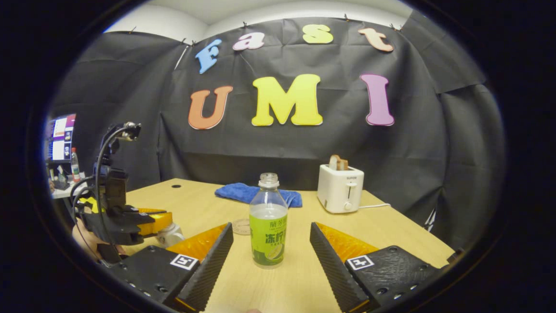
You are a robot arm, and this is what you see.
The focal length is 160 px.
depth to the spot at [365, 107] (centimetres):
58.4
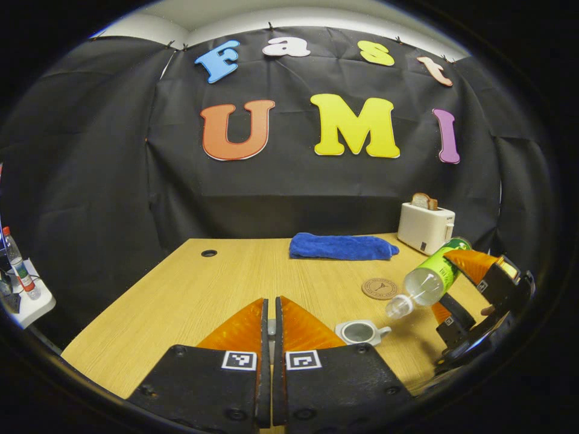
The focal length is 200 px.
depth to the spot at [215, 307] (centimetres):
31.6
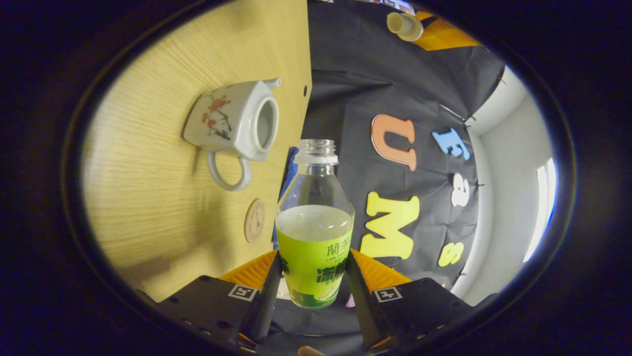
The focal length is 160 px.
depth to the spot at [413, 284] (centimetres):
6.3
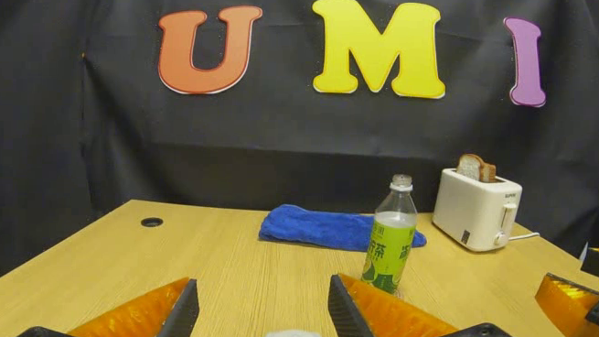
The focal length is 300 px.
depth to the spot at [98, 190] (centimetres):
75.8
